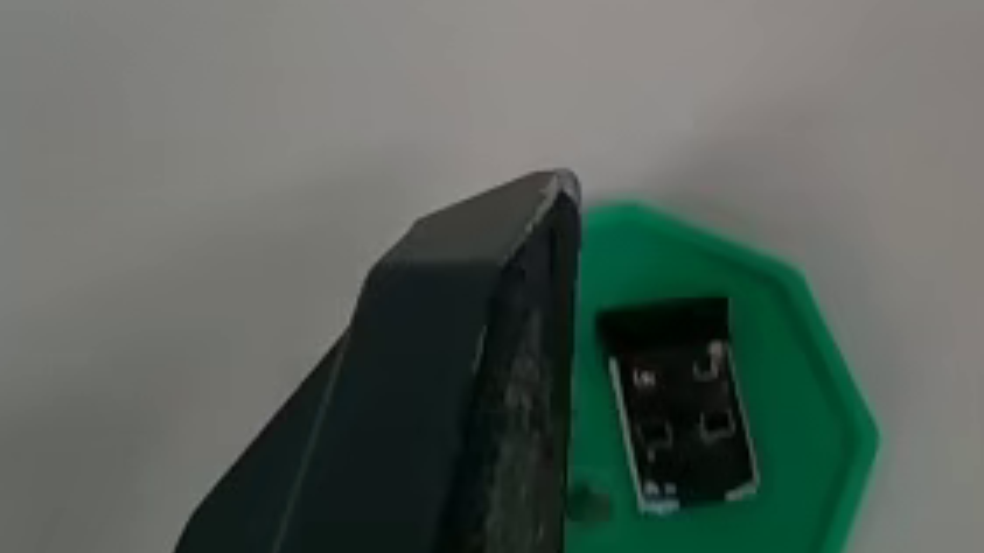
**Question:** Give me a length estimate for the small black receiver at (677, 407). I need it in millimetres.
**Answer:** 20 mm

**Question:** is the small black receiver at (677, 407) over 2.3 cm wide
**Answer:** no

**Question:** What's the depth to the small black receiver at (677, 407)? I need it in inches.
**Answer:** 5.3 in

